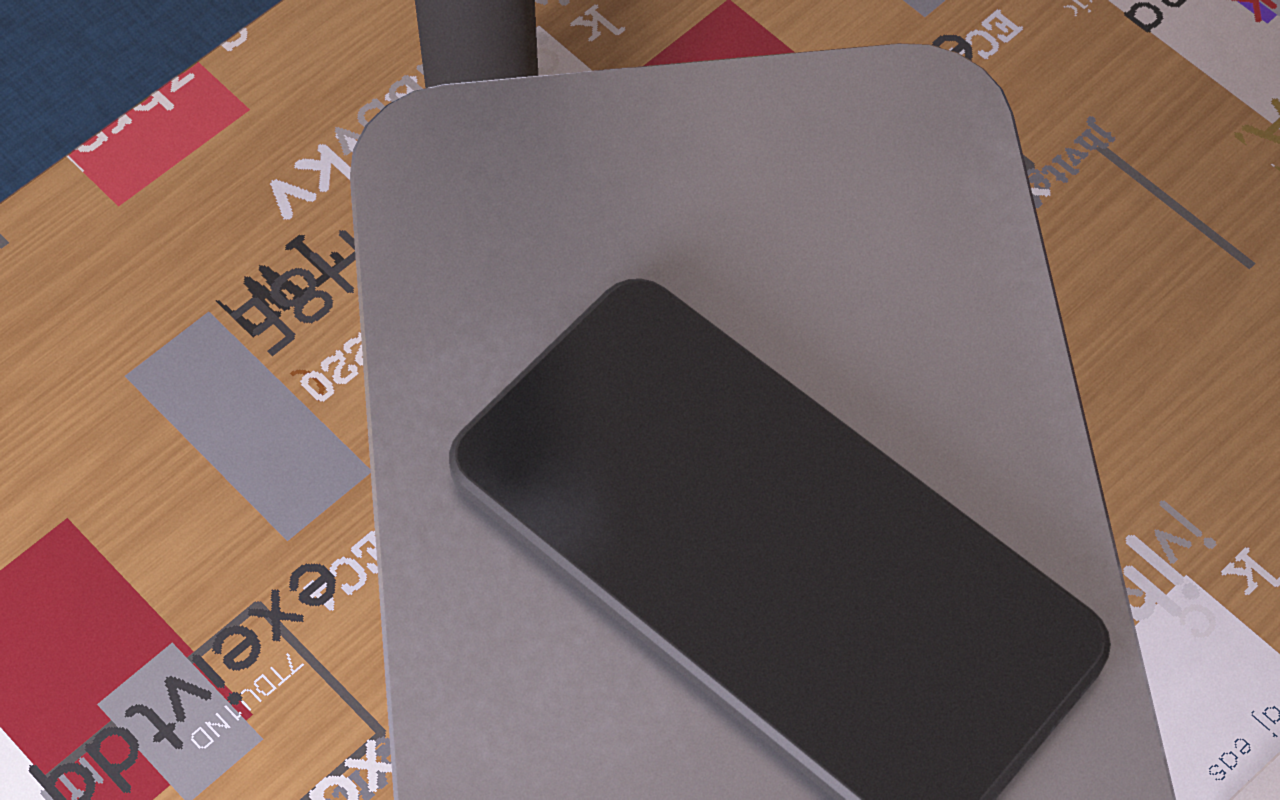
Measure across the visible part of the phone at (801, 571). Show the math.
Physical size: about 14.4 cm
Edge pixels: (538, 356), (1029, 758)
Size in the image = sqrt((1029 - 538)^2 + (758 - 356)^2) = 635 px
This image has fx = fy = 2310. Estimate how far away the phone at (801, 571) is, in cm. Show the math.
Depth = focal length * physical size / size in the image = 2310 * 14.4 / 635 = 52.4 cm
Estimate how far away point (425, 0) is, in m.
0.74
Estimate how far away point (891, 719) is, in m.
0.50
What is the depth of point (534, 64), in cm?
78.8
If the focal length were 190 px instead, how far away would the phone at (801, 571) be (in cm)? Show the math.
Depth = focal length * physical size / size in the image = 190 * 14.4 / 635 = 4.3 cm
